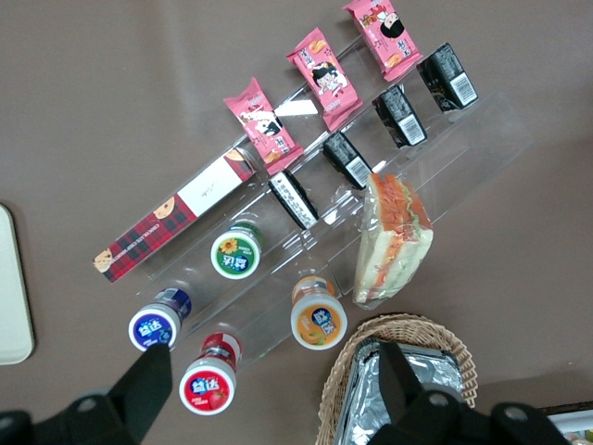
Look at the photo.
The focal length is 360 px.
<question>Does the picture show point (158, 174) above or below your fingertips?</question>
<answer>above</answer>
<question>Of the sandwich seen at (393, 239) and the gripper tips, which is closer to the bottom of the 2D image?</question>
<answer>the gripper tips</answer>
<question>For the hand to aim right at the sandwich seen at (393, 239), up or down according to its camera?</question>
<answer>up</answer>
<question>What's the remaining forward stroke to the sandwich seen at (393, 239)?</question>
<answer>168 mm</answer>
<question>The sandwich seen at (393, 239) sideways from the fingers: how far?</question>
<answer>right: 92 mm</answer>
